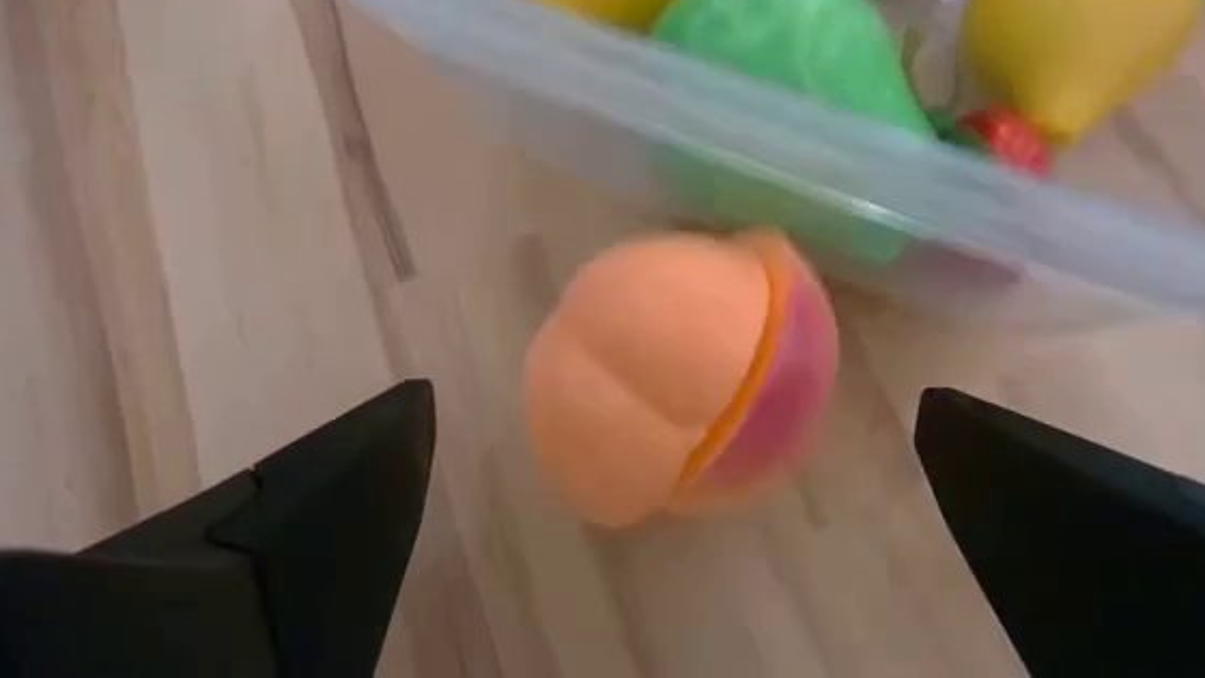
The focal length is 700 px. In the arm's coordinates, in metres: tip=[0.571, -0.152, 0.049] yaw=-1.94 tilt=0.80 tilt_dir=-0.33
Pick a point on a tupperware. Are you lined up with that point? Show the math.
Tupperware: pixel (827, 162)
Going straight down, the gripper lands at: (672, 413)
Gap right in the image: about 0.021 m
Gap up in the image: about 0.029 m
Image right, in the arm's axes = (cos(yaw), sin(yaw)) = (cos(-1.94), sin(-1.94)) = (-0.361, -0.933)
Image up, in the arm's axes = (-sin(yaw), cos(yaw)) = (0.933, -0.361)
Move = gap right * image right + gap up * image up = 0.021 * (-0.361, -0.933) + 0.029 * (0.933, -0.361) = (0.019, -0.030) m
New position = tip + move = (0.571, -0.152) + (0.019, -0.030) = (0.590, -0.182) m
Length of the move = sqrt(0.019^2 + (-0.030)^2) = 0.036 m
Lined up (within 0.02 m)? 0.036 >= 0.02, so no
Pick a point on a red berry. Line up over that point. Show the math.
Red berry: pixel (1014, 143)
Going straight down, the gripper lands at: (672, 413)
Gap right in the image: about 0.071 m
Gap up in the image: about 0.057 m
Image right, in the arm's axes = (cos(yaw), sin(yaw)) = (cos(-1.94), sin(-1.94)) = (-0.361, -0.933)
Image up, in the arm's axes = (-sin(yaw), cos(yaw)) = (0.933, -0.361)
Move = gap right * image right + gap up * image up = 0.071 * (-0.361, -0.933) + 0.057 * (0.933, -0.361) = (0.028, -0.087) m
New position = tip + move = (0.571, -0.152) + (0.028, -0.087) = (0.599, -0.239) m
Length of the move = sqrt(0.028^2 + (-0.087)^2) = 0.091 m
Lined up to begin with (within 0.02 m)? 0.091 >= 0.02, so no
